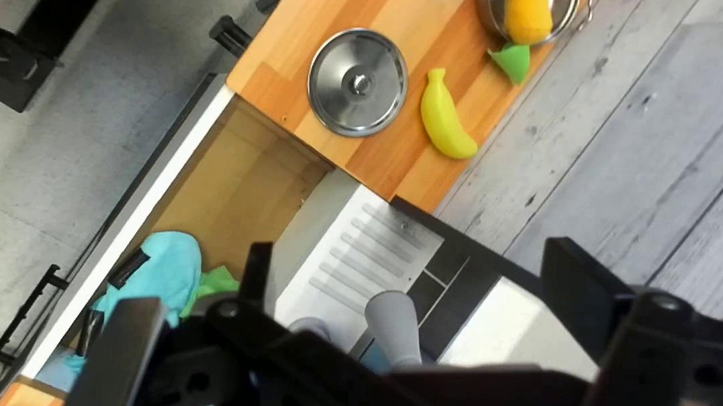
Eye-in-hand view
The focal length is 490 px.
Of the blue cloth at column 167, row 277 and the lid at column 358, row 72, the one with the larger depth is the blue cloth.
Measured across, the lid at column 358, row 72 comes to four inches.
